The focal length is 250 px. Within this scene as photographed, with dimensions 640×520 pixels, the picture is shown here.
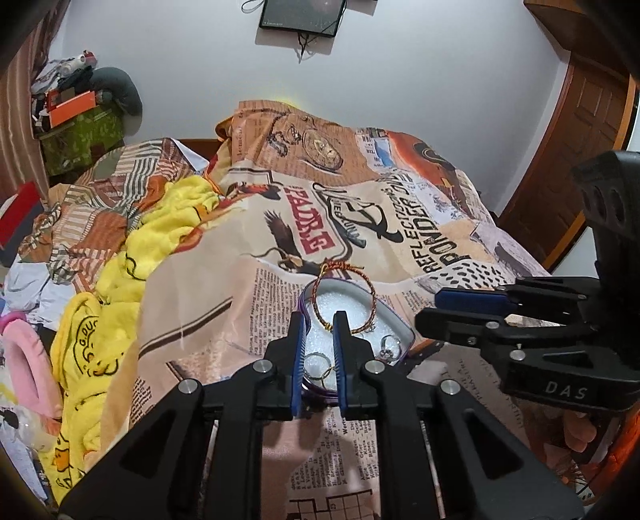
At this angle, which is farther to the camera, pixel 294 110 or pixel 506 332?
pixel 294 110

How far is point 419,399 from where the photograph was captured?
0.064 metres

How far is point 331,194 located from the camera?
442 millimetres

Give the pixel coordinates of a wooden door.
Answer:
[579,132]

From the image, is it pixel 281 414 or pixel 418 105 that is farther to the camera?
pixel 418 105

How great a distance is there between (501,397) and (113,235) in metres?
0.705

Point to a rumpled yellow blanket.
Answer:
(100, 320)

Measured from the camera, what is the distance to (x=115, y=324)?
24.5cm

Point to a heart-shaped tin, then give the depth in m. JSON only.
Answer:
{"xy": [401, 326], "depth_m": 0.191}

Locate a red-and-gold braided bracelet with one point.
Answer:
(344, 298)

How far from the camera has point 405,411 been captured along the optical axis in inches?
2.21

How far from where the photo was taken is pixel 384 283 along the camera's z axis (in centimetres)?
27.6

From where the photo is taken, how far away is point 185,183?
1.437ft

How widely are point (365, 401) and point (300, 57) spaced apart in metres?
1.462

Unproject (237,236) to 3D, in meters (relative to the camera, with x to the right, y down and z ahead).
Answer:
(-0.088, -0.023, 0.249)

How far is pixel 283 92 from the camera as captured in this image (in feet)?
3.731

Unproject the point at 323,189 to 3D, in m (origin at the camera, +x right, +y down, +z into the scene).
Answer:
(0.006, -0.147, 0.512)

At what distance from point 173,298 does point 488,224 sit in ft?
1.898

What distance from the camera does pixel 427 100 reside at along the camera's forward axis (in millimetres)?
1214

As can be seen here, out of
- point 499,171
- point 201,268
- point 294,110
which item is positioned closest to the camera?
point 201,268

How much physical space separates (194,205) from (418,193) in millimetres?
422
